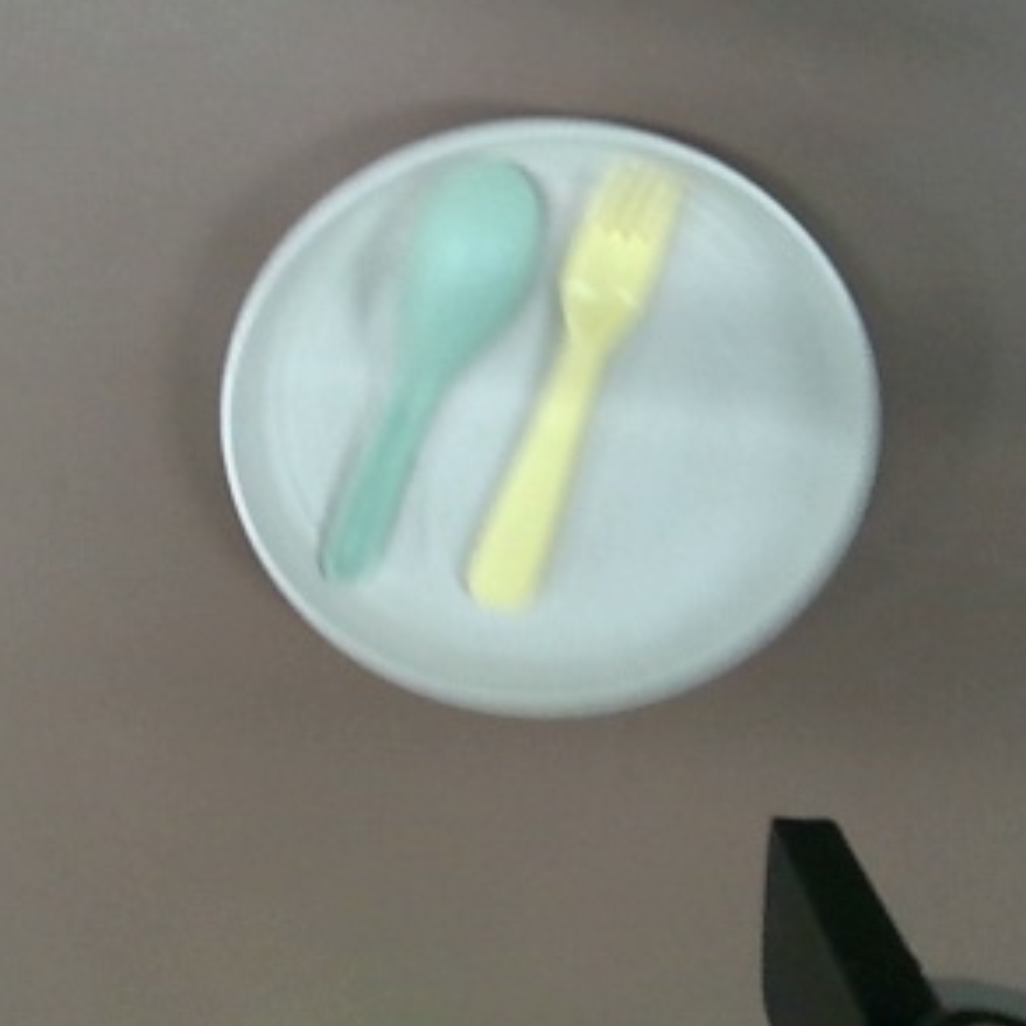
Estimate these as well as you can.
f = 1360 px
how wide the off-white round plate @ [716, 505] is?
That'd be about 20.5 cm.

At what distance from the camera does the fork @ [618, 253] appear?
The camera is 41.4 cm from the fork @ [618, 253].

